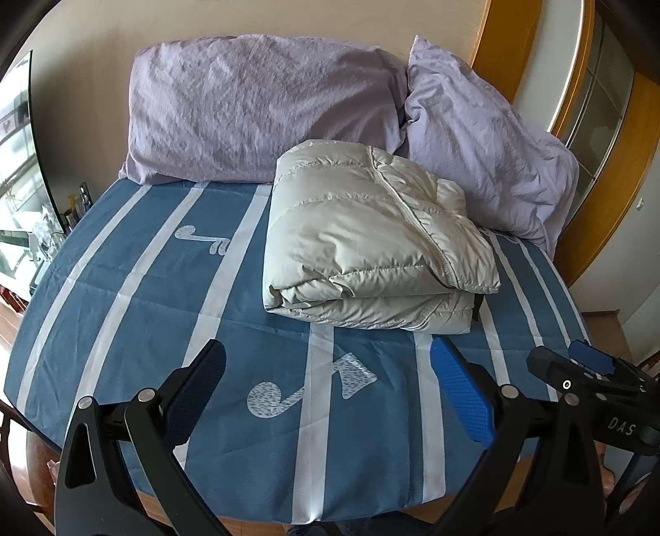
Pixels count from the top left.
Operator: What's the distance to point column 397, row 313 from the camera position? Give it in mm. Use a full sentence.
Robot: In camera coordinates, point column 397, row 313 has a depth of 274mm.
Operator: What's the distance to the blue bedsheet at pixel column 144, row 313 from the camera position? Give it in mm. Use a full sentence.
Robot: In camera coordinates, the blue bedsheet at pixel column 144, row 313 has a depth of 252mm.
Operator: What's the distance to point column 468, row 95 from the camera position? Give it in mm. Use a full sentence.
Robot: In camera coordinates, point column 468, row 95 has a depth of 377mm.
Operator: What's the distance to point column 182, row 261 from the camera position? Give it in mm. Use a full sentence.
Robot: In camera coordinates, point column 182, row 261 has a depth of 317mm.
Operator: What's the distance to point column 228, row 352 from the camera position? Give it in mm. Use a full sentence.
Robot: In camera coordinates, point column 228, row 352 has a depth of 246mm.
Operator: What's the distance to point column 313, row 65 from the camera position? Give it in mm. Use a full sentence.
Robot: In camera coordinates, point column 313, row 65 has a depth of 350mm.
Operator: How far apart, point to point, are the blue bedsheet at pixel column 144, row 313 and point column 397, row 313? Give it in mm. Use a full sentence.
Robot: The actual distance between the blue bedsheet at pixel column 144, row 313 and point column 397, row 313 is close to 307mm.
